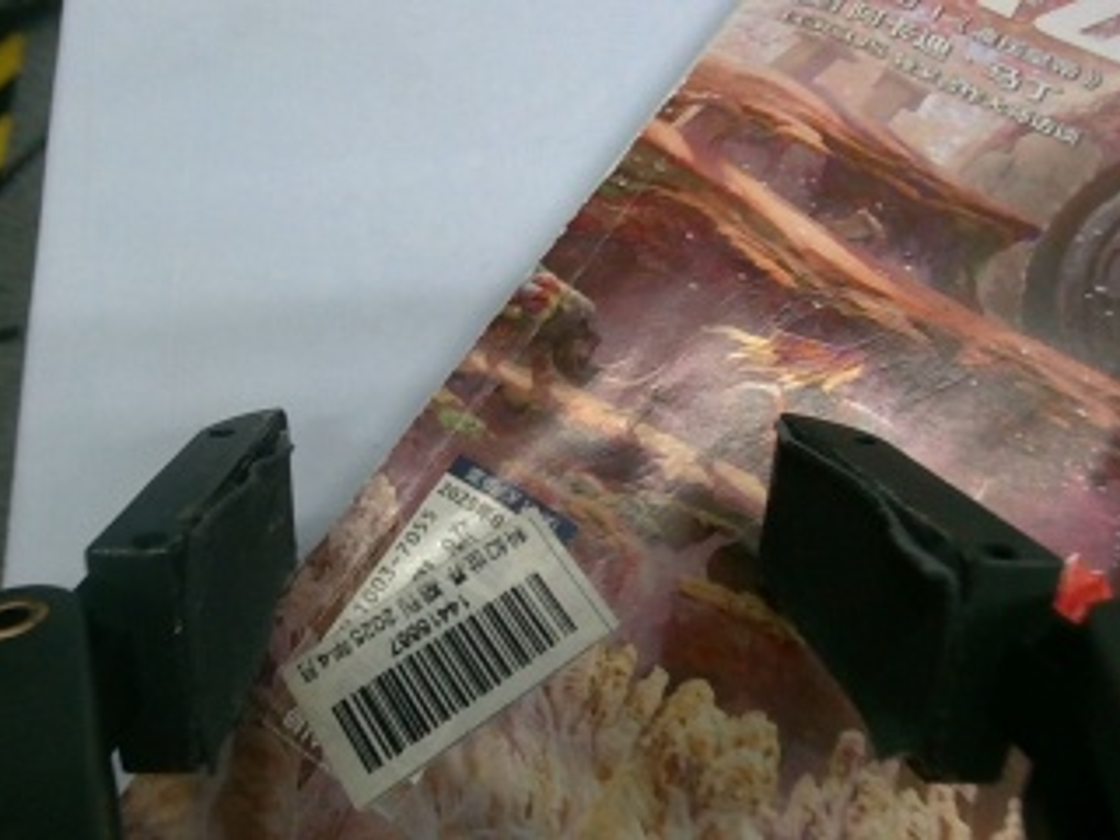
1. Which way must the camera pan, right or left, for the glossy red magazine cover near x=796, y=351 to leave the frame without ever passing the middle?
left
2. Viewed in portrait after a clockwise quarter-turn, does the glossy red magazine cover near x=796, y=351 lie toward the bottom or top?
bottom
